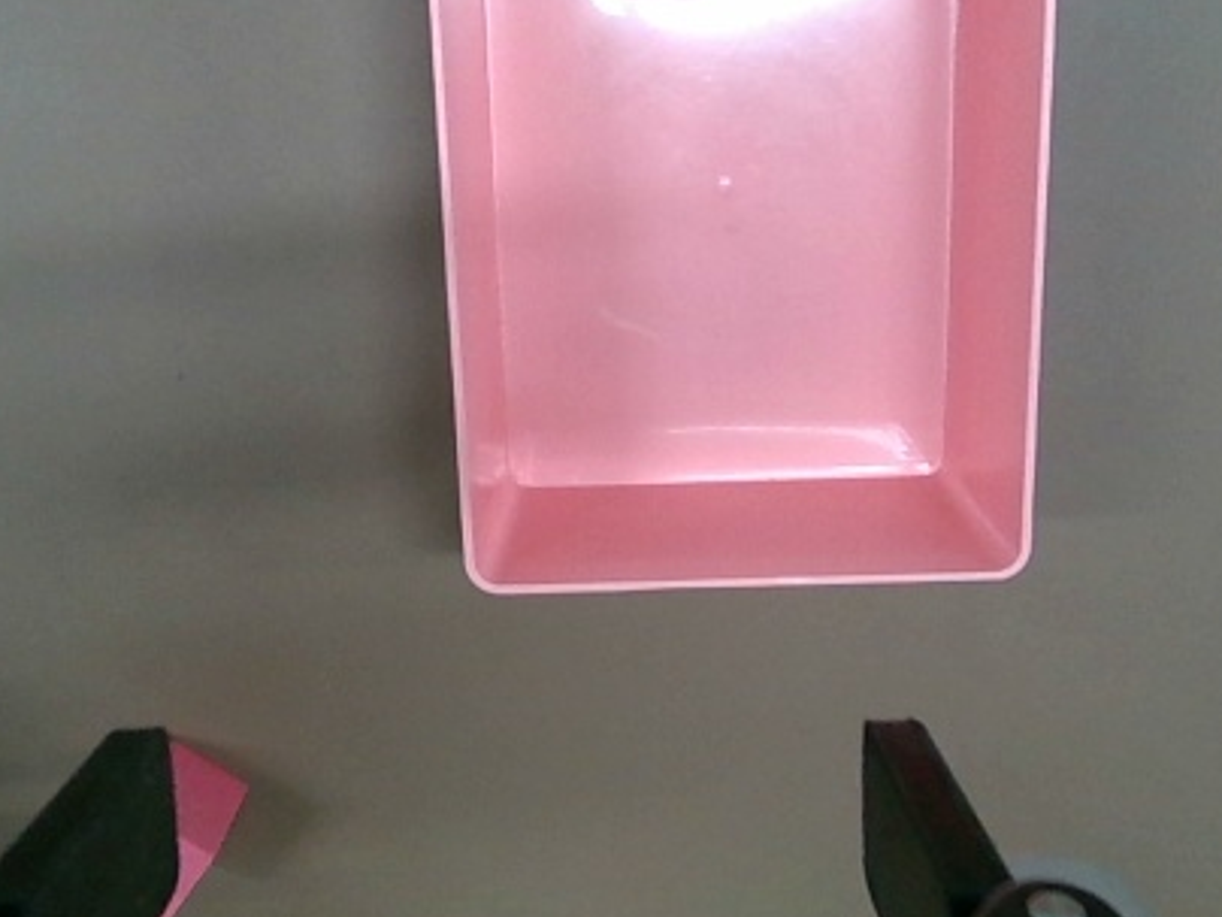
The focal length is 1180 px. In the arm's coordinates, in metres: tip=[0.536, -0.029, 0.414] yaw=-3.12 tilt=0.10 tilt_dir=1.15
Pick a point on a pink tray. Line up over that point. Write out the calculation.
Pink tray: at (455, 189)
Where the gripper would land: (602, 261)
Gap right in the image ≈ -0.056 m
Gap up in the image ≈ 0.044 m
Image right, in the arm's axes = (cos(yaw), sin(yaw)) = (cos(-3.12), sin(-3.12)) = (-1.000, -0.022)
Image up, in the arm's axes = (-sin(yaw), cos(yaw)) = (0.022, -1.000)
Move = gap right · image right + gap up · image up = -0.056 · (-1.000, -0.022) + 0.044 · (0.022, -1.000) = (0.057, -0.043) m
Goal = tip + move = (0.536, -0.029) + (0.057, -0.043) = (0.593, -0.072) m
Distance to move = √(0.057² + (-0.043)²) = 0.071 m
Lined up before the move (within 0.02 m)? 0.071 ≥ 0.02, so no
